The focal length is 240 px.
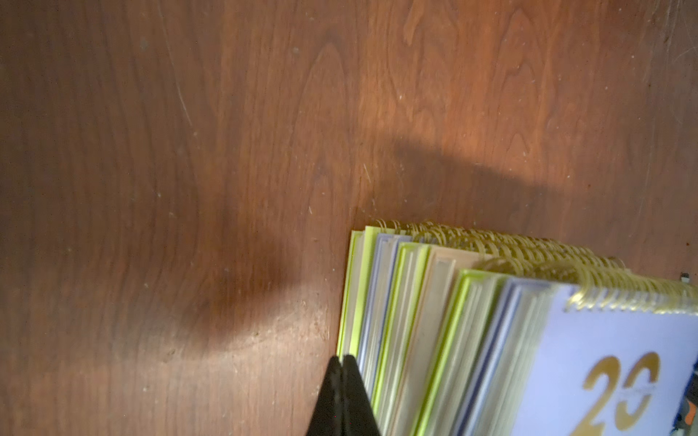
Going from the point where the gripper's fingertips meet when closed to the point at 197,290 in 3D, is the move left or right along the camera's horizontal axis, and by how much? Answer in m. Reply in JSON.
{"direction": "left", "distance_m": 0.067}

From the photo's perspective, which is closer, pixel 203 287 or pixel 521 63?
pixel 203 287

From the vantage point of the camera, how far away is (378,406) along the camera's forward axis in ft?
0.36

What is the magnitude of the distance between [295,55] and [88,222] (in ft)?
0.35

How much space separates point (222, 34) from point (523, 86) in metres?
0.19

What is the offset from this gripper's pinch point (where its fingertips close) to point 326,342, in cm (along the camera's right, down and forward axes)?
(-1.1, 1.3, 4.2)

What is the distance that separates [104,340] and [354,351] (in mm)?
109

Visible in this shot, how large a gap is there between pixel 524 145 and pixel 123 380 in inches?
10.39

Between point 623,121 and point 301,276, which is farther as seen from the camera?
point 623,121

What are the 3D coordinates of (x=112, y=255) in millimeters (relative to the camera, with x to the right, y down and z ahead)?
(-93, 13, 97)

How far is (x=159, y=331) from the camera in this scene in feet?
0.35

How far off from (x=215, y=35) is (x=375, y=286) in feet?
0.41

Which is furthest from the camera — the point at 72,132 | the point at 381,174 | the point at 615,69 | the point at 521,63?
the point at 615,69

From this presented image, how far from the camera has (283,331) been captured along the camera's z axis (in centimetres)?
12.7

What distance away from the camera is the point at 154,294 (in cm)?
10.4

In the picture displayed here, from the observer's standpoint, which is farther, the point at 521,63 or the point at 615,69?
the point at 615,69

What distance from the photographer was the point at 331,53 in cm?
11.9

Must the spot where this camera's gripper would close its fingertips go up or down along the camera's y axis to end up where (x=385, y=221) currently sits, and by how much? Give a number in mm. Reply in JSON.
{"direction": "up", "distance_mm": 50}

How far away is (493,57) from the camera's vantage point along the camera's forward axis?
0.16 meters

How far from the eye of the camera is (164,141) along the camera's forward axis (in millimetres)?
99

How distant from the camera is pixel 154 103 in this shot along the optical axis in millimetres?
96

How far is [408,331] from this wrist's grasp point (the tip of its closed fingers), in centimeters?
2.7

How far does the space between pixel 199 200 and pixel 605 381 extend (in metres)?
0.19

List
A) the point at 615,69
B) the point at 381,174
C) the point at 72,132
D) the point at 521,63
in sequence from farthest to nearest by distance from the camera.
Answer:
the point at 615,69 > the point at 521,63 > the point at 381,174 > the point at 72,132

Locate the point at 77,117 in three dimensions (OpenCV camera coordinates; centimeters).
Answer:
(-9.7, -3.5, 8.8)

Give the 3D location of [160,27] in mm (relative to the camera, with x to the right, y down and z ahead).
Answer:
(-71, -70, 94)

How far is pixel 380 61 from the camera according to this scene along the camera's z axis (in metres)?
0.13
